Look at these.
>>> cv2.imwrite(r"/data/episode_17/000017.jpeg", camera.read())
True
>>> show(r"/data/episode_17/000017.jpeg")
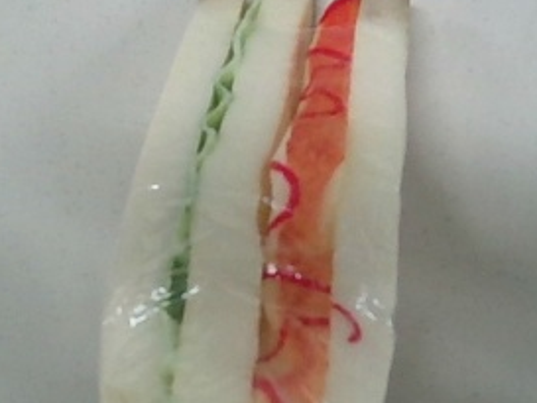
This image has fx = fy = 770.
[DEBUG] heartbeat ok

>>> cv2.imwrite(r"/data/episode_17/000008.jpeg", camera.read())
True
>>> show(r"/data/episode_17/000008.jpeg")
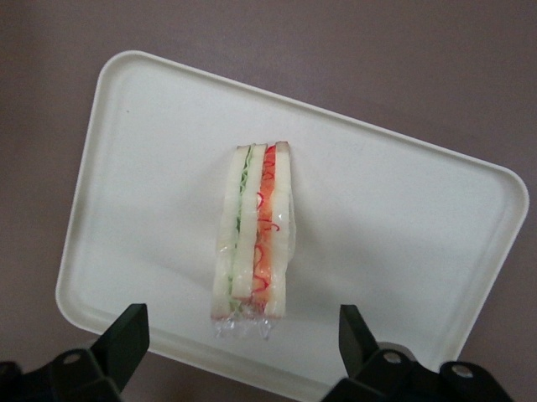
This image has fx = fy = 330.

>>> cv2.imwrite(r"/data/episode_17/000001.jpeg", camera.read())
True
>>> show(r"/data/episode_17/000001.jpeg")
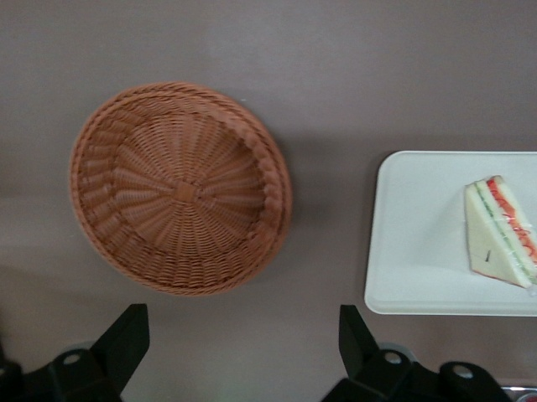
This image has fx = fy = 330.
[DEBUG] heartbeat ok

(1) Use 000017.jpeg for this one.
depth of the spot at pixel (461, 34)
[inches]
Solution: 7.3 inches from the camera.
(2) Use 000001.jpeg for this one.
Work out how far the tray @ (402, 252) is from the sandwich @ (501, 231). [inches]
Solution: Somewhere around 5.1 inches.
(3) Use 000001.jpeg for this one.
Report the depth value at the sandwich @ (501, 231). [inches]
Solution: I'd say 16.7 inches.
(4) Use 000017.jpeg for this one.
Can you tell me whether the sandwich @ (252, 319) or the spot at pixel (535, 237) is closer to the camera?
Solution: Should be the sandwich @ (252, 319).
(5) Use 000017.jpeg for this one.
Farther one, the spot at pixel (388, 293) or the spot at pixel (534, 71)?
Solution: The spot at pixel (534, 71) lies farther out.
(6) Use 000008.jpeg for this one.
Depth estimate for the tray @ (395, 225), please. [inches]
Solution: 11.2 inches from the camera.
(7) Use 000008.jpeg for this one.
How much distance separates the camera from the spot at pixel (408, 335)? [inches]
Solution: The camera is 11.8 inches from the spot at pixel (408, 335).
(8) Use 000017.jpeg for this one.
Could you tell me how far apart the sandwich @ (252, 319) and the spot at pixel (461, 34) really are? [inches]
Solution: Approximately 3.9 inches.
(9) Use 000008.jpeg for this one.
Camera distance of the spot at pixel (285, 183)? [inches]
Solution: Around 9.8 inches.
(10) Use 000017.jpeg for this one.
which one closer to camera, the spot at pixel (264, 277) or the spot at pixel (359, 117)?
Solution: The spot at pixel (264, 277) is nearer the lens.
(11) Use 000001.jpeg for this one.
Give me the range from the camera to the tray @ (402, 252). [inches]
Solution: 19.5 inches from the camera.
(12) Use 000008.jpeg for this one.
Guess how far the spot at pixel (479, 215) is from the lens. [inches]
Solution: 10.9 inches, roughly.
